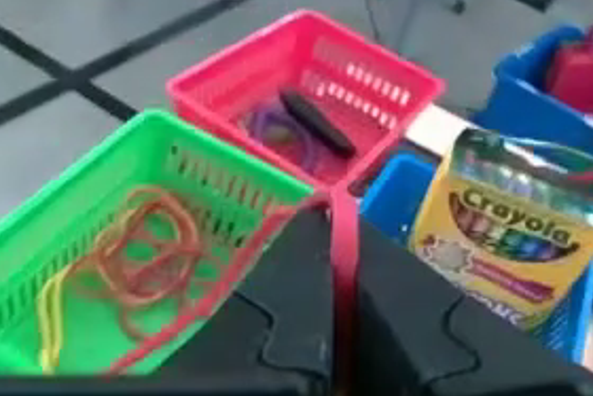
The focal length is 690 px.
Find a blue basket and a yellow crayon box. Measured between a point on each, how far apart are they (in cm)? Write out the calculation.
Blue basket: pixel (392, 202), depth ≈ 35.8 cm
Yellow crayon box: pixel (509, 227), depth ≈ 30.1 cm
Difference in the image plane ≈ 4.2 cm
Depth difference = 35.8 − 30.1 = 5.7 cm
Straight-line distance = √(difference in the image plane² + depth difference²) = √(4.2² + 5.7²) = 7.1 cm
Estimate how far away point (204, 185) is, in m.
0.357
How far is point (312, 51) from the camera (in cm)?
48.1
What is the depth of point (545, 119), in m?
1.868
